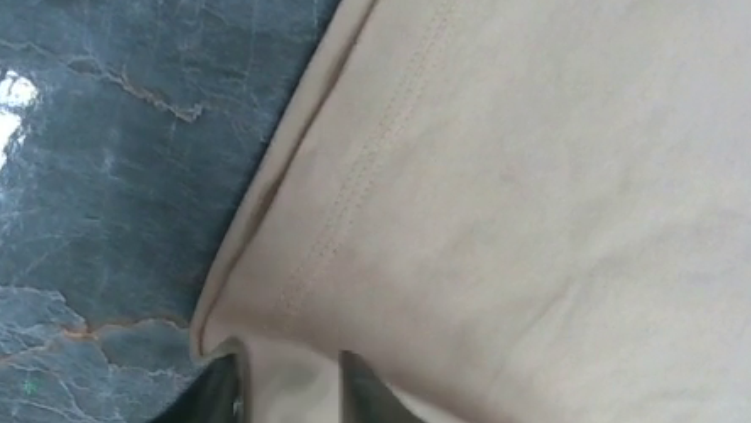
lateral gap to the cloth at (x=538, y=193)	8cm right.
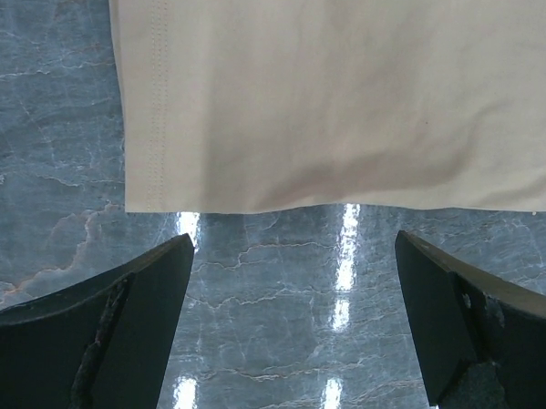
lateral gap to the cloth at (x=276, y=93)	1cm left.
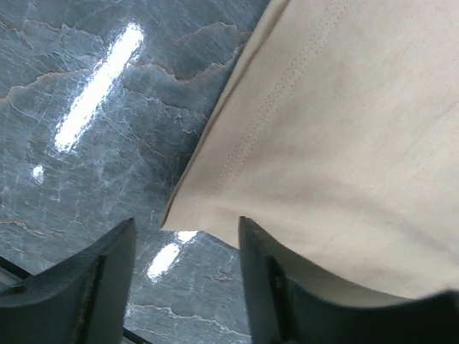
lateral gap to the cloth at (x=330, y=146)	7cm right.
